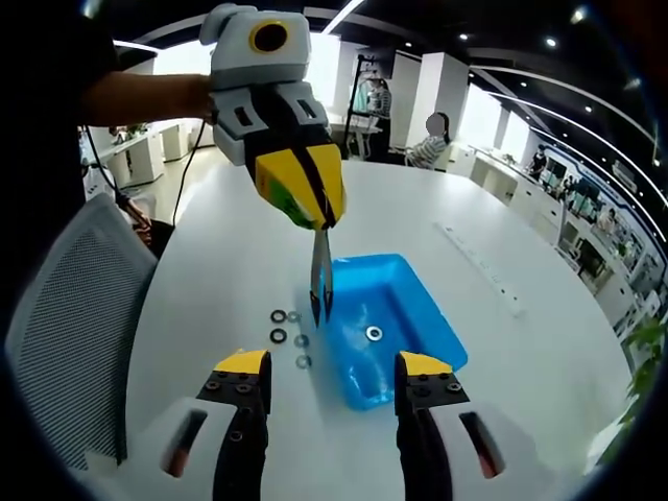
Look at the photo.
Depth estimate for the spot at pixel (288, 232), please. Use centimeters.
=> 39 cm
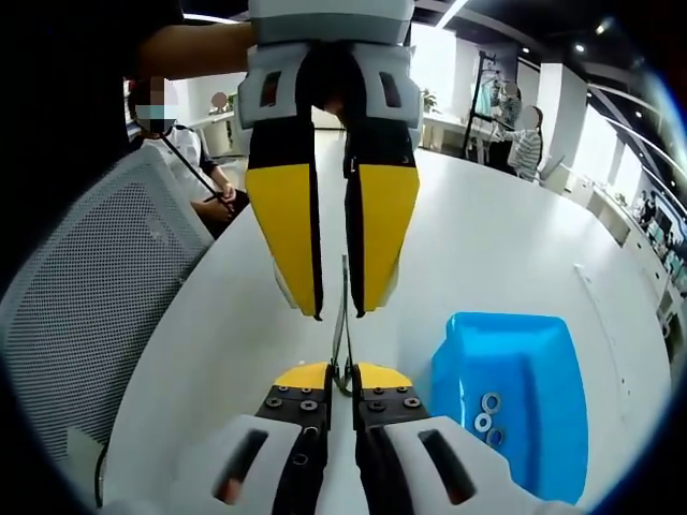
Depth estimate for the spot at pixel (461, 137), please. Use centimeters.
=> 208 cm
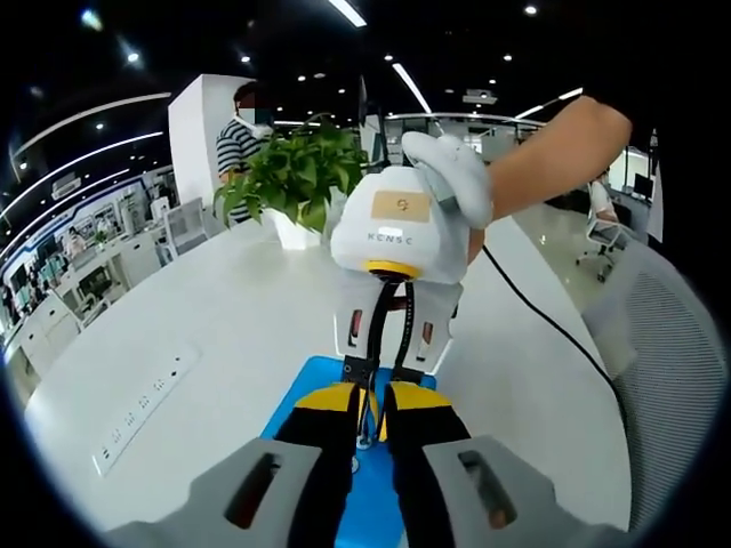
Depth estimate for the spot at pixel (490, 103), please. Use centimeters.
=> 412 cm
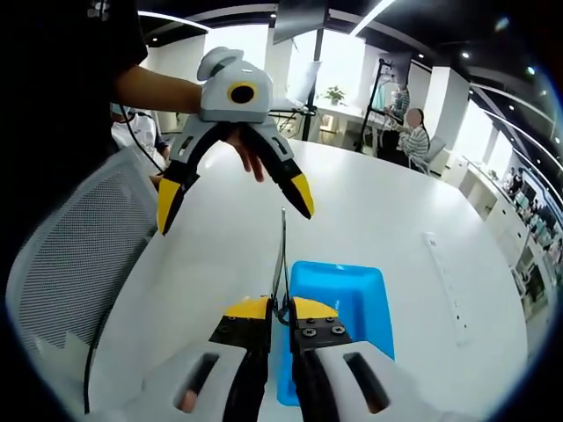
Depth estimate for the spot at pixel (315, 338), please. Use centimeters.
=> 7 cm
